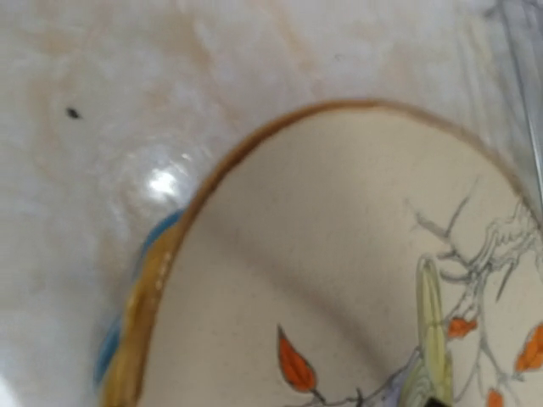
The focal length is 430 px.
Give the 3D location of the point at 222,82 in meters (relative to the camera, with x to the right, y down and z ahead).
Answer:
(-0.020, -0.056, 0.194)

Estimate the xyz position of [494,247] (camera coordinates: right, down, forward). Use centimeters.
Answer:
(9.6, 1.8, 17.0)

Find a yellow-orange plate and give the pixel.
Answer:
[140,322]

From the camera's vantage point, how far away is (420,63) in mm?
244

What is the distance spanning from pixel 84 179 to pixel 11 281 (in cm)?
4.9

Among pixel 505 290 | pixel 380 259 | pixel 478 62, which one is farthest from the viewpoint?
pixel 478 62

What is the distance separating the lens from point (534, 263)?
0.579 feet

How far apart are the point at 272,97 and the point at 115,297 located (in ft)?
0.375

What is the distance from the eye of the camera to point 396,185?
0.149 meters

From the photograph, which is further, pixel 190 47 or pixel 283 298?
pixel 190 47

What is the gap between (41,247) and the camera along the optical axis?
6.14 inches

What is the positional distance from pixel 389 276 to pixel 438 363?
0.041 metres

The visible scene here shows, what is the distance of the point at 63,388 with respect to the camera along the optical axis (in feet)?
0.495

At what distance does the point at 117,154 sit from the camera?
172mm

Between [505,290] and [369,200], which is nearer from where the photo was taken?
[369,200]

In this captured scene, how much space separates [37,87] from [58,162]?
3.3cm

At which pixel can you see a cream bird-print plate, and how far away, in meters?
(339, 254), 0.136 meters

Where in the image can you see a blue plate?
[106,352]

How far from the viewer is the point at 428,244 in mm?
156

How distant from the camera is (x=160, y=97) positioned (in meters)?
0.182
